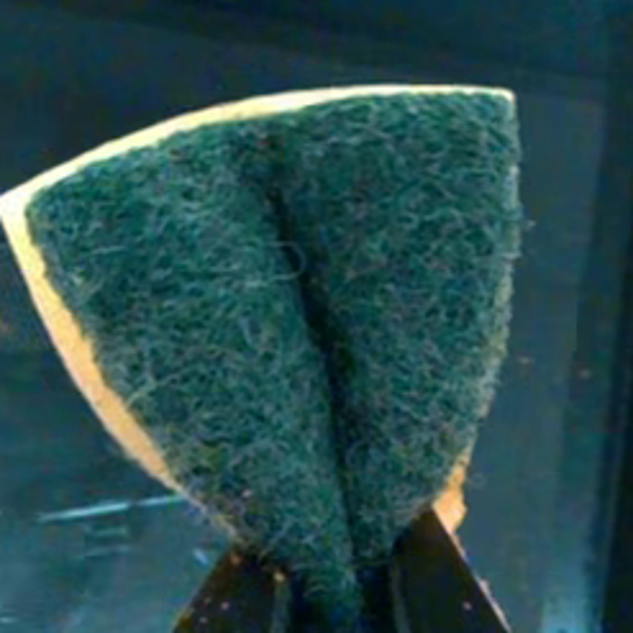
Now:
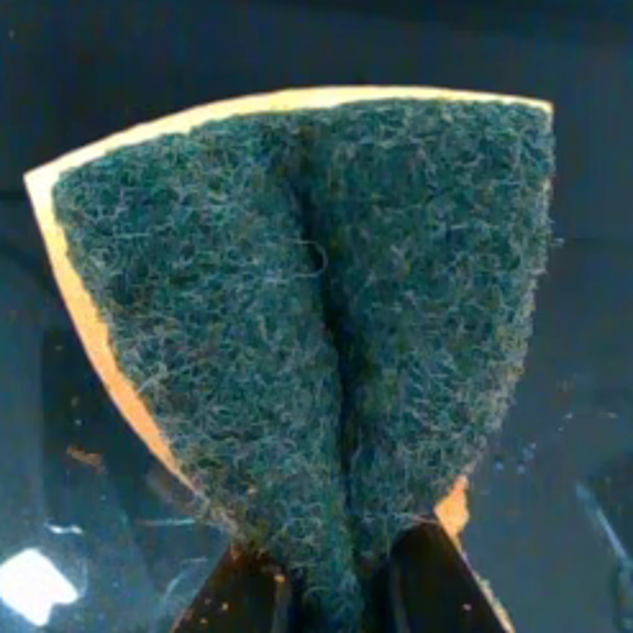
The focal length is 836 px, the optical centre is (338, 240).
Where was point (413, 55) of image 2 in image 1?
[283, 1]
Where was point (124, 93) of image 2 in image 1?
[36, 17]
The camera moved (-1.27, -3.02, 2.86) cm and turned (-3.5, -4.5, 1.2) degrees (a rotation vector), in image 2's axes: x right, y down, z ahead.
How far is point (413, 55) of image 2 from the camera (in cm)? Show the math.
Same point in image 1: (283, 1)
Lens distortion: small
With the camera's turn undone = (283, 1) rotated by (3.5, 4.5, -1.2) degrees = (343, -54)
Parallax in y = -54 - 55 = -109 px
Pixels from centre = -54 - 240 = -294 px
Depth = (focal length * move down - pixels from centre * move ahead) / parallax = (836 * (-3.02) - (-294) * 2.86) / (-109) = (-2524.72 - (-840.84)) / (-109) = -1683.88 / (-109) = 15.4 cm
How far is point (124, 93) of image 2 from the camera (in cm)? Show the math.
Same point in image 1: (36, 17)
Lens distortion: small
With the camera's turn undone = (36, 17) rotated by (3.5, 4.5, -1.2) degrees = (99, -27)
Parallax in y = -27 - 93 = -120 px
Pixels from centre = -27 - 240 = -267 px
Depth = (focal length * move down - pixels from centre * move ahead) / parallax = (836 * (-3.02) - (-267) * 2.86) / (-120) = (-2524.72 - (-763.62)) / (-120) = -1761.1 / (-120) = 14.7 cm
